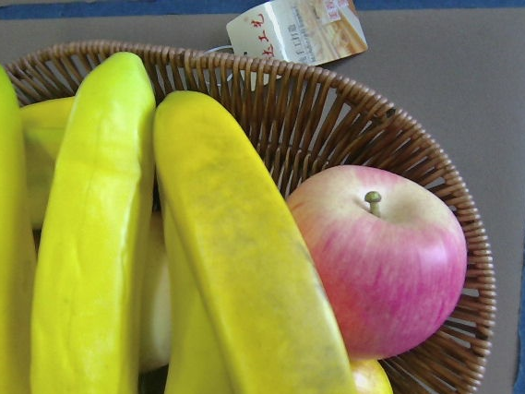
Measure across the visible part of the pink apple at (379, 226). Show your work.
Physical size: about 7.8 cm
Edges: (354, 165), (425, 339)
Apparent size = sqrt((425 - 354)^2 + (339 - 165)^2) = 188 px
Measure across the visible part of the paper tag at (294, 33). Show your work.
Physical size: about 7.6 cm
Edges: (228, 33), (363, 33)
Apparent size = 363 - 228 = 135 px
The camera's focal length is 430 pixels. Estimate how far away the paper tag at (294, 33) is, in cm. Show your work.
Depth = focal length * physical size / apparent size = 430 * 7.6 / 135 = 24.2 cm
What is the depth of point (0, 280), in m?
0.162
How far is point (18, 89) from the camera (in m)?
0.237
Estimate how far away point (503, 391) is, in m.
0.230
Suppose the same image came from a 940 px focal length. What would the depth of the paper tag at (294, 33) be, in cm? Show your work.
Depth = focal length * physical size / apparent size = 940 * 7.6 / 135 = 52.9 cm
